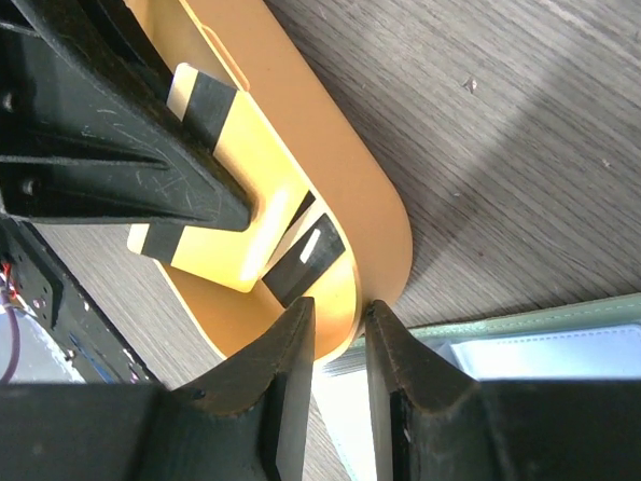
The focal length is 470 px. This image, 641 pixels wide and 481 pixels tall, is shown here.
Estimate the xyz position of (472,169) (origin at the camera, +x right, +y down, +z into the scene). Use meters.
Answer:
(0.050, -0.023, 0.150)

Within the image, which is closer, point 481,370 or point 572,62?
point 572,62

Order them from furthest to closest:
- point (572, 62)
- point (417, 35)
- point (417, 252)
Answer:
point (417, 252) > point (417, 35) > point (572, 62)

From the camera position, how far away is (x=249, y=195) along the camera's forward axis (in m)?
0.17

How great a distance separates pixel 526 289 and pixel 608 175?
45mm

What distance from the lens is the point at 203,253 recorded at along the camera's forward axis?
7.36 inches

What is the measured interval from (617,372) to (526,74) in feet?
0.30

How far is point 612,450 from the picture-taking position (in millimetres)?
30

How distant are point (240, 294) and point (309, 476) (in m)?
0.13

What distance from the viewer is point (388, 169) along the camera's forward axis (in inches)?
6.69

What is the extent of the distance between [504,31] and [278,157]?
80mm

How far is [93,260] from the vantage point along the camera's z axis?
0.35 m

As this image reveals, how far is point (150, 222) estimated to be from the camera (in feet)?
0.55

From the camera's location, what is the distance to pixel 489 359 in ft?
0.52

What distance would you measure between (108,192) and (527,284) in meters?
0.14

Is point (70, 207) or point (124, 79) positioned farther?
point (70, 207)

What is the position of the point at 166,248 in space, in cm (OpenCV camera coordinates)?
(-6.0, 0.3, 18.7)

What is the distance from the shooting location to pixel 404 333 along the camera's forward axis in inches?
4.22

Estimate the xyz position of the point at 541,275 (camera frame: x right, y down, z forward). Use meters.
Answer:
(0.072, 0.011, 0.146)

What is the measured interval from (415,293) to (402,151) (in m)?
0.06

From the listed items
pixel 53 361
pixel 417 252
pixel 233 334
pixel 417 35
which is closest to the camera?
pixel 417 35

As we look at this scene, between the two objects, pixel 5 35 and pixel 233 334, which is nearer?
pixel 5 35

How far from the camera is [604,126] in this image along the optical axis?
122 millimetres
